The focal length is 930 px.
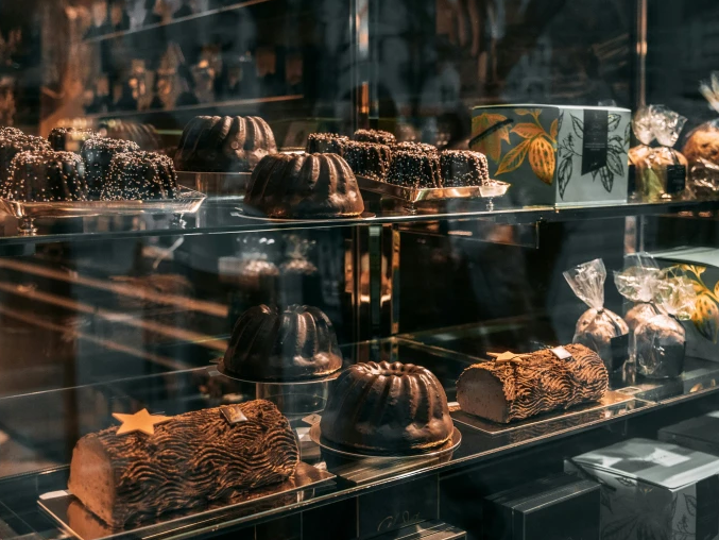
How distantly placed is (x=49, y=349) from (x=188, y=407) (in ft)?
0.90

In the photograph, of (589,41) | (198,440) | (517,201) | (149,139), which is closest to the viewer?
(198,440)

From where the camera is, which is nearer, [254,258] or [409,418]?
[409,418]

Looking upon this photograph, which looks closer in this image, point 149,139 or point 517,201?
point 149,139

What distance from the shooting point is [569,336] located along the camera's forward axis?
223 centimetres

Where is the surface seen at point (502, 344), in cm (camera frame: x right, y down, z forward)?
(34, 18, 220)

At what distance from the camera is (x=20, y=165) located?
1.33 metres

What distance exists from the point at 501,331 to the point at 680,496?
0.56 meters

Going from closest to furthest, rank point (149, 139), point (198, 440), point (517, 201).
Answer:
point (198, 440)
point (149, 139)
point (517, 201)

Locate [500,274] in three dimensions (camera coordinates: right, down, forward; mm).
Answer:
(360, 12, 2369)

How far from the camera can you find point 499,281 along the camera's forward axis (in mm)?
2385

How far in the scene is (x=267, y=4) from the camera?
1883mm

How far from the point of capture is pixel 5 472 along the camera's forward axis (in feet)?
4.73

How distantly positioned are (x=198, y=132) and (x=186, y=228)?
12.2 inches

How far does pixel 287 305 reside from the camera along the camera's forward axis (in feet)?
6.35

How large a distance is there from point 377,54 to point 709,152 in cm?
94

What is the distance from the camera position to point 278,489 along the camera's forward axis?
146 centimetres

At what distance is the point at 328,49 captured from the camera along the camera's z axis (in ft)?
6.77

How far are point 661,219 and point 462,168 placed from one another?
0.82 m

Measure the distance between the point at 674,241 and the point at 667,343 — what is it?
37cm

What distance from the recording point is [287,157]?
164 cm

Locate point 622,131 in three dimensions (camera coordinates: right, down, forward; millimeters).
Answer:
(635, -334, 2246)

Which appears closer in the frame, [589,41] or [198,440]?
[198,440]
